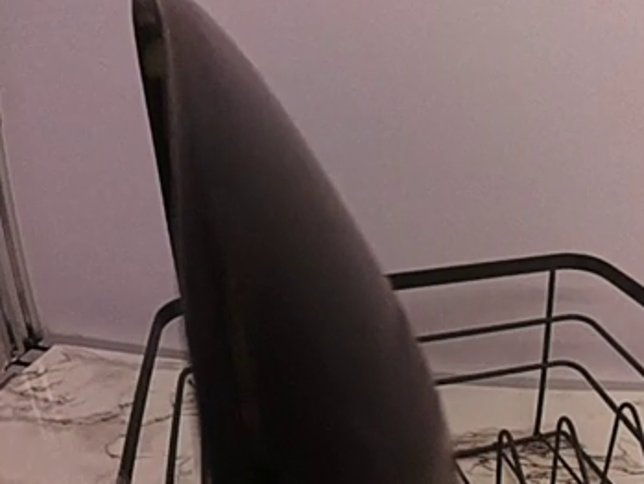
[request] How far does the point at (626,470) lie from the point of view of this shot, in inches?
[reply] 13.1 inches
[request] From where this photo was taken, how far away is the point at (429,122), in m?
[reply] 0.428 meters
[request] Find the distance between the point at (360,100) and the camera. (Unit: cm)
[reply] 43.7 centimeters
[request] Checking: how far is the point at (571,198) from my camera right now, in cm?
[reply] 41.7 centimeters
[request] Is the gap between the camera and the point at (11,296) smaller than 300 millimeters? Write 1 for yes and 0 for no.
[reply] 0
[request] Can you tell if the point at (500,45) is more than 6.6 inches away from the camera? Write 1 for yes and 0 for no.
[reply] 1
